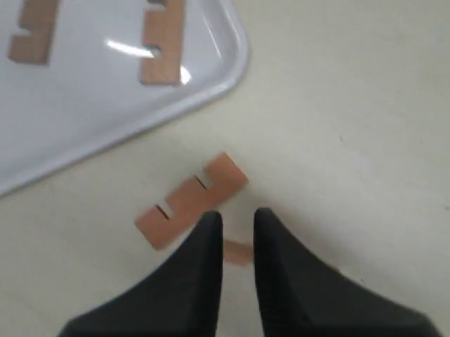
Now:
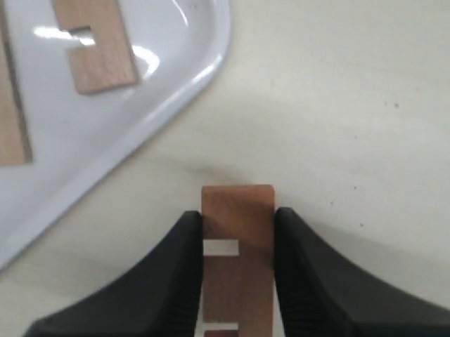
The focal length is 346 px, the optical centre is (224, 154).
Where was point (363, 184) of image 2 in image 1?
[307, 190]
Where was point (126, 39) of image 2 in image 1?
[179, 58]
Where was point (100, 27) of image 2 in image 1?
[166, 48]
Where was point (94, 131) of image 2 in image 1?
[142, 109]
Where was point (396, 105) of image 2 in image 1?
[342, 142]
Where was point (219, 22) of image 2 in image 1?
[237, 61]
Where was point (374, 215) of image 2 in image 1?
[310, 213]
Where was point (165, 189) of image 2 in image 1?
[176, 158]
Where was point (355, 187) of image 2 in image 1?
[302, 190]
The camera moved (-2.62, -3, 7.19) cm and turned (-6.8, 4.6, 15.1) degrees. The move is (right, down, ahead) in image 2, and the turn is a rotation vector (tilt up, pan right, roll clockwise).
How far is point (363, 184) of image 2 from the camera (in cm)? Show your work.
Match in image 1: (307, 190)
Lens distortion: small
With the camera's turn undone = (307, 190) rotated by (6.8, -4.6, -15.1) degrees = (279, 130)
Shift in x = 279 − 363 = -84 px
Pixels from centre = 279 − 224 = 55 px
Depth = (focal length × move right − pixels from centre × move ahead) / shift = (346 × (-2.62) − 55 × 7.19) / (-84) = (-906.52 − 395.45) / (-84) = -1301.97 / (-84) = 15.5 cm
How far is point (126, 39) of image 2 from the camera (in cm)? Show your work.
Match in image 1: (179, 58)
Lens distortion: small
With the camera's turn undone = (179, 58) rotated by (6.8, -4.6, -15.1) degrees = (118, 30)
Shift in y = 30 − 39 = -9 px, too small to triangulate
Depth ≈ 14.7 cm
